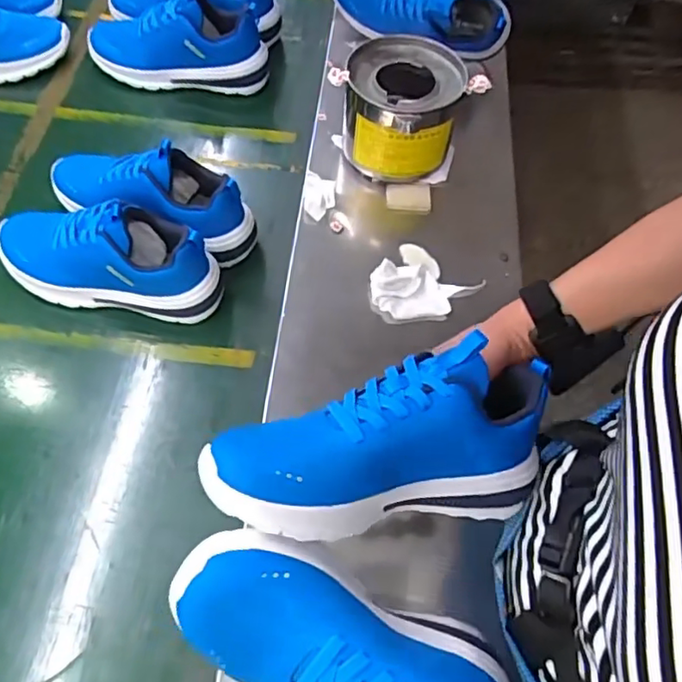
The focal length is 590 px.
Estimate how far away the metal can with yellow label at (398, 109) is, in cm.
73.7
